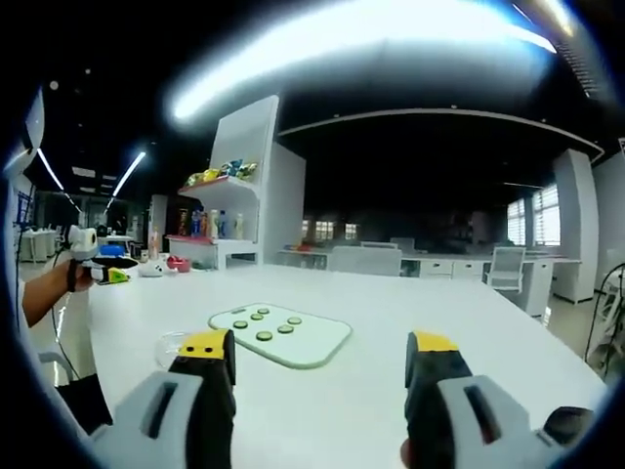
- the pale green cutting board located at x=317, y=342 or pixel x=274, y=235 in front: the pale green cutting board located at x=317, y=342
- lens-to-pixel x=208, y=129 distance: 2.9 metres
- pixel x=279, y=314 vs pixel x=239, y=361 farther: pixel x=279, y=314
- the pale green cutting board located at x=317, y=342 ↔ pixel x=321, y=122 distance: 3.3 metres
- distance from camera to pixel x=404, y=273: 2.4 metres
